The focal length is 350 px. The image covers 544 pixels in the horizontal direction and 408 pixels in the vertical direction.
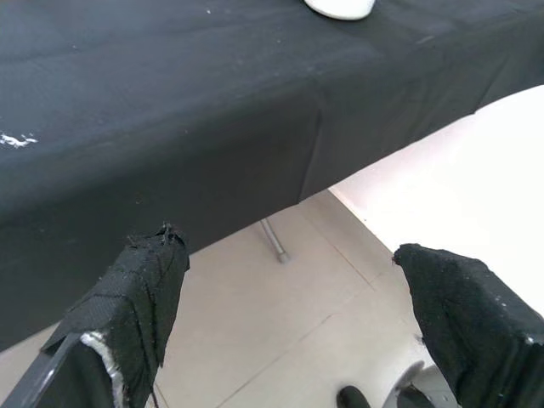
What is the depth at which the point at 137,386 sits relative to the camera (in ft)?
0.232

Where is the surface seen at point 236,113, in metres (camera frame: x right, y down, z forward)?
(-0.024, -0.052, 0.203)

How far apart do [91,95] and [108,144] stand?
0.125 ft

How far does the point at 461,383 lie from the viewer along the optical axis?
2.95 inches

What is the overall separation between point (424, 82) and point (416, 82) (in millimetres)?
15

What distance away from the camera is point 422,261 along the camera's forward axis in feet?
0.297

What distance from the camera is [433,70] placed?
307mm

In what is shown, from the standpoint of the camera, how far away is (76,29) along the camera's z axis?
0.726ft

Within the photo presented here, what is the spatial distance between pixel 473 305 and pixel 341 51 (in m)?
0.227

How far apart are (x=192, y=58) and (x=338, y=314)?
854 mm

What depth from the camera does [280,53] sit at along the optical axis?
0.791 feet

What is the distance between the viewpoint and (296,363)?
86.0 cm

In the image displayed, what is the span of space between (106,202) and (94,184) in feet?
0.045

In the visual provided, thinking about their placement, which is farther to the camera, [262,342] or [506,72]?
[262,342]

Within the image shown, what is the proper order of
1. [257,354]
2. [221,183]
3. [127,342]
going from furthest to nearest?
[257,354], [221,183], [127,342]

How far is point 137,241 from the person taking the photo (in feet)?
0.274

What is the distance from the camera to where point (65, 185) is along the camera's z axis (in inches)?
6.56

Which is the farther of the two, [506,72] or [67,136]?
[506,72]

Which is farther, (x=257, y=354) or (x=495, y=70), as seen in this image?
(x=257, y=354)

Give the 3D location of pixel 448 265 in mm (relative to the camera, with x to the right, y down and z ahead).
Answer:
(40, 14, 81)

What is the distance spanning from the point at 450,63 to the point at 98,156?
0.310m

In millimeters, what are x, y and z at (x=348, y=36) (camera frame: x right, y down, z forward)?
(56, -130, 270)

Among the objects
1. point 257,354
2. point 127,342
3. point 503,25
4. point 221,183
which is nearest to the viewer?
point 127,342
